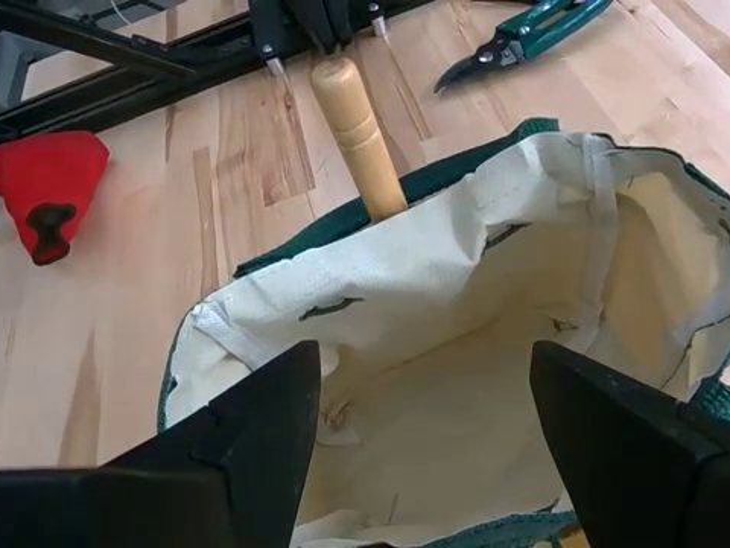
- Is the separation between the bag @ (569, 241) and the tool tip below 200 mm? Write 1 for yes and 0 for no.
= 1
